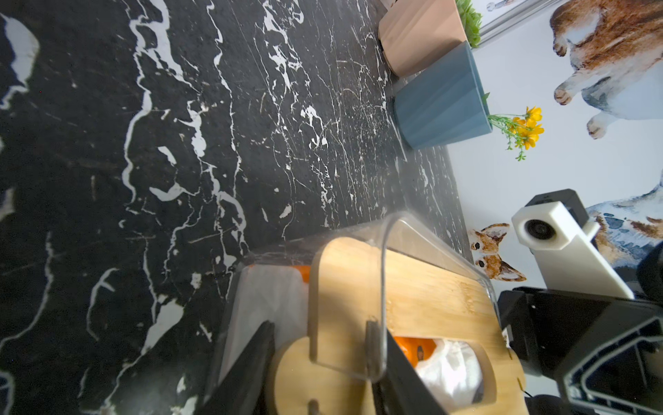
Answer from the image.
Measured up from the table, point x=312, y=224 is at 0.0 centimeters.
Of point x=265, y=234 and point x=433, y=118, point x=265, y=234 is lower.
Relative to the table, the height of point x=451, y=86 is 9.5 centimeters.
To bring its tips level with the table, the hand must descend 7.1 centimeters.
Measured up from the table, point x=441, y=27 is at 9.8 centimeters.
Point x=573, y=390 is 13.9 centimeters above the table.
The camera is 14.3 centimeters above the table.
